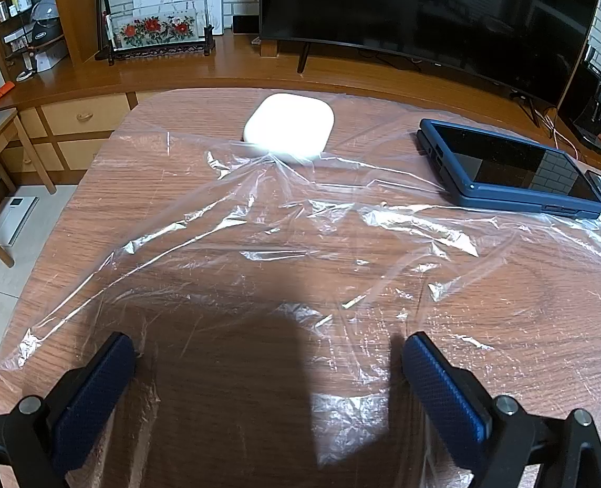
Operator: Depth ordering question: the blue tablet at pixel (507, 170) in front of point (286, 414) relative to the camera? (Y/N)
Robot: N
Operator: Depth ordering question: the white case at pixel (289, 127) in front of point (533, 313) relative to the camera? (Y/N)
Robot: N
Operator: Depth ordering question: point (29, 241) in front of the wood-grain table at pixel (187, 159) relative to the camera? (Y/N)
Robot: N
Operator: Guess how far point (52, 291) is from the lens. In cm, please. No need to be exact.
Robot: 11cm
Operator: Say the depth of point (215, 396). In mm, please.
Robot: 99mm
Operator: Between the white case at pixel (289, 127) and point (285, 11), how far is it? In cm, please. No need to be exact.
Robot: 94cm
